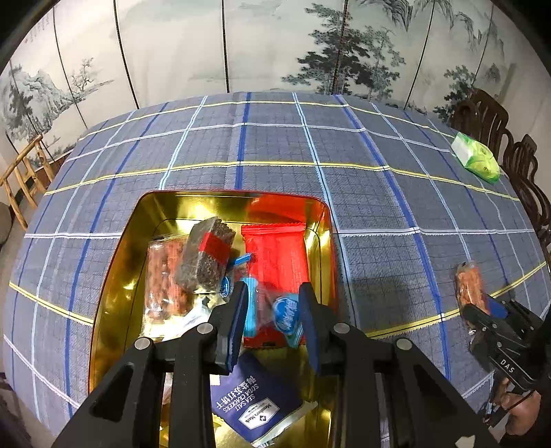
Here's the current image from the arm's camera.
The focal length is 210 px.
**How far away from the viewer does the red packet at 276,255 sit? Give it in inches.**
Approx. 7.2 in

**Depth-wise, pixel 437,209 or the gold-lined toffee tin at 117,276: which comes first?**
The gold-lined toffee tin at 117,276

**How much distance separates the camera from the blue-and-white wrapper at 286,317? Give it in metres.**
Approx. 0.134 m

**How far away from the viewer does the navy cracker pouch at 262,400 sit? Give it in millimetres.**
Approx. 115 mm

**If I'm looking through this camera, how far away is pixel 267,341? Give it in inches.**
Approx. 5.8 in

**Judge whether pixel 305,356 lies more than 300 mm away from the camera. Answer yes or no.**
No

